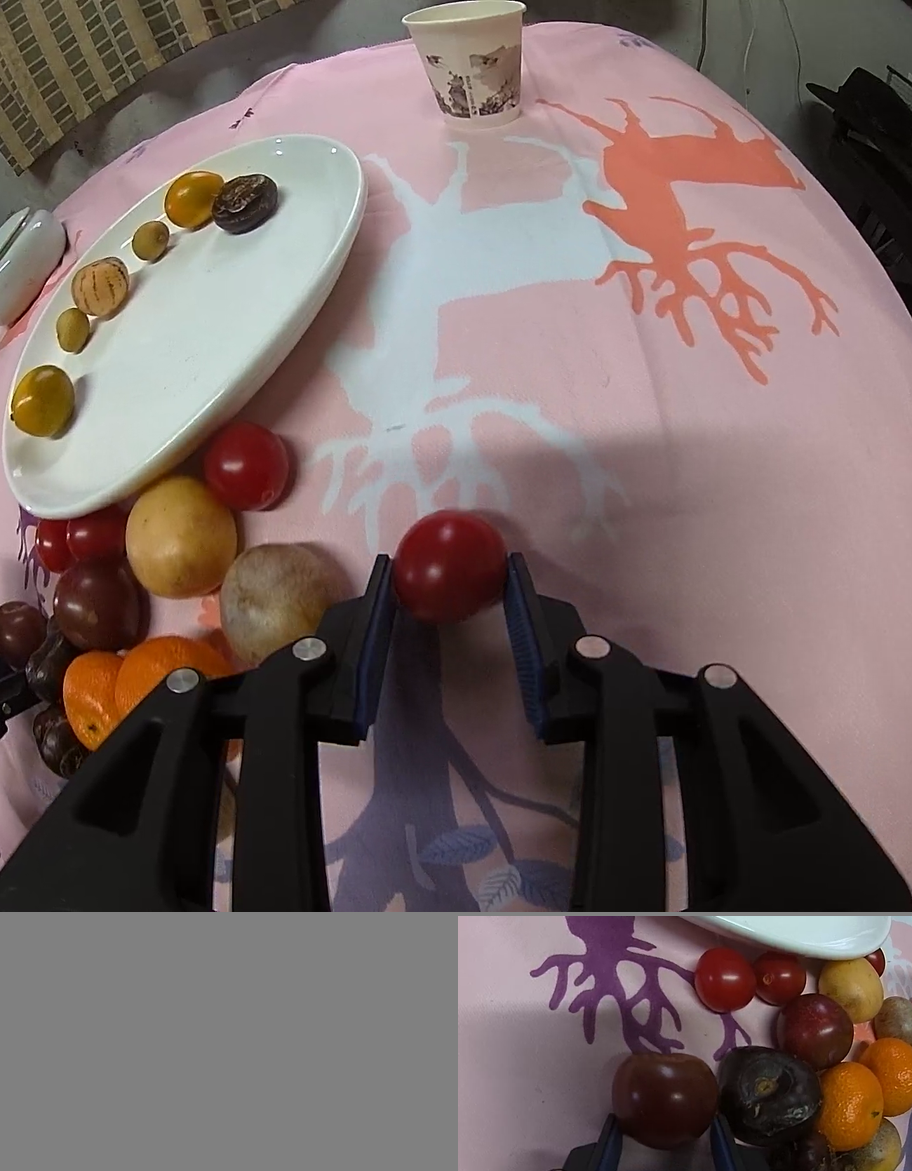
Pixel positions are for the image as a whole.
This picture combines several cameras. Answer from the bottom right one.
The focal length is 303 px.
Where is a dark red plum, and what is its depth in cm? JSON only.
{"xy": [664, 1098], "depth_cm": 10.1}
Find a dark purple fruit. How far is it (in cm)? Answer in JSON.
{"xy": [768, 1094], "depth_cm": 11.6}
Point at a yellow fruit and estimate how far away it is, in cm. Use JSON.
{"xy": [851, 989], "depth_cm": 14.6}
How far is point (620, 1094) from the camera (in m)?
0.11
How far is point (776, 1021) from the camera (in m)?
0.15
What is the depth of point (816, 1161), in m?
0.10
